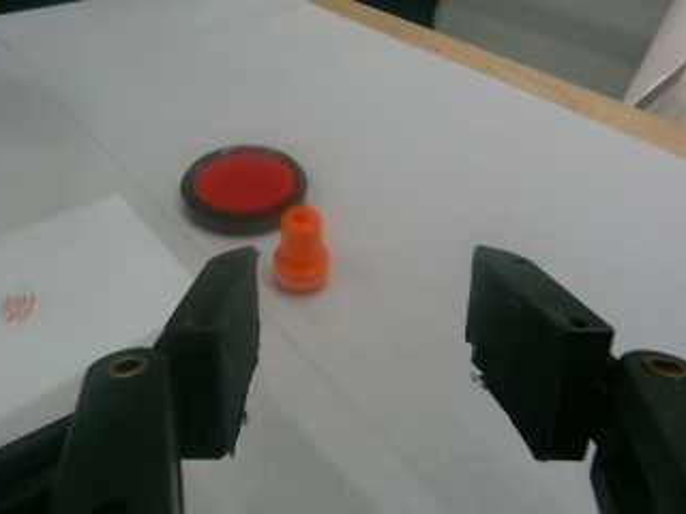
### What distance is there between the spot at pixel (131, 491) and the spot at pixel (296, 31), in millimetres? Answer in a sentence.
Going straight from the spot at pixel (131, 491) to the spot at pixel (296, 31) covers 478 mm.

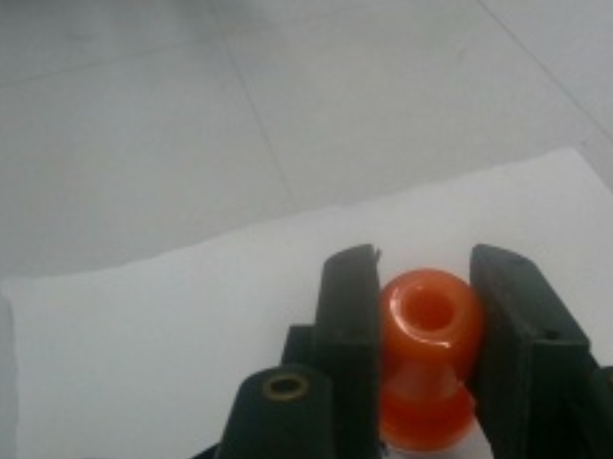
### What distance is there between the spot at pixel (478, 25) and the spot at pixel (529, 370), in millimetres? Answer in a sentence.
Going straight from the spot at pixel (478, 25) to the spot at pixel (529, 370) covers 161 mm.

